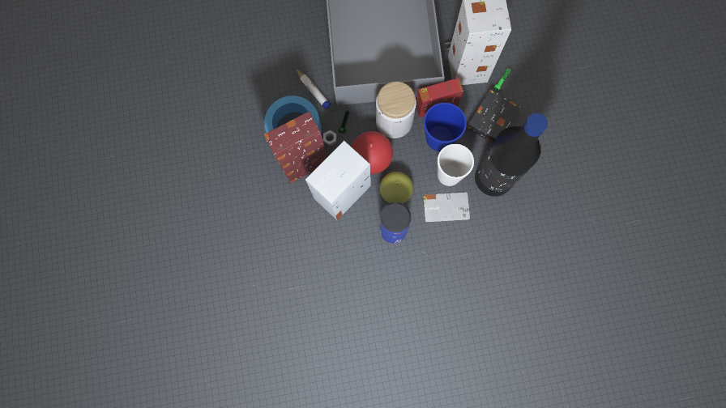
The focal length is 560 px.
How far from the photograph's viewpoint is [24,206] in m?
1.108

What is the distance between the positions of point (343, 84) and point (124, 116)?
45.3 cm

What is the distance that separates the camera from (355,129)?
3.699 feet

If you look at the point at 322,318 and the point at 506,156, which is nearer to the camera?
the point at 506,156

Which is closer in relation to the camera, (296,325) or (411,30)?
(296,325)

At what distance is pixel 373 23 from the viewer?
1.174 meters

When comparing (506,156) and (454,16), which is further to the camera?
(454,16)

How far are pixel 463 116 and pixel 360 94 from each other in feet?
0.679

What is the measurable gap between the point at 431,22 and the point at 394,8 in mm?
97

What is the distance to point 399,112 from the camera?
3.302 feet

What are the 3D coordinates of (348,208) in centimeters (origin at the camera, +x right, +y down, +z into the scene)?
(-2.9, 0.9, 108.5)

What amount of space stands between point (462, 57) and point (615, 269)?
0.491 meters

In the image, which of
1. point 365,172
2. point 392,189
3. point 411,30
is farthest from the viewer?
point 411,30

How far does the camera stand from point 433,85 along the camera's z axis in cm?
105.9

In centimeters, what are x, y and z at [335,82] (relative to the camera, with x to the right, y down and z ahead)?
(-5.3, -23.0, 106.3)

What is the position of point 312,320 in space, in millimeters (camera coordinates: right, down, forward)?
(-95, 219, 1048)

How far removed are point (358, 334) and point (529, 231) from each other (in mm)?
380

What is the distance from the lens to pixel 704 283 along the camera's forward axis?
1046mm

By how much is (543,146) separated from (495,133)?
104 mm

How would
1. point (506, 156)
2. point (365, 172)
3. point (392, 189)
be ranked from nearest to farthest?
point (506, 156) → point (365, 172) → point (392, 189)

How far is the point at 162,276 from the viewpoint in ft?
3.516

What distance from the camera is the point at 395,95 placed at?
3.326ft

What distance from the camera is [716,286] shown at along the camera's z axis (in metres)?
1.045
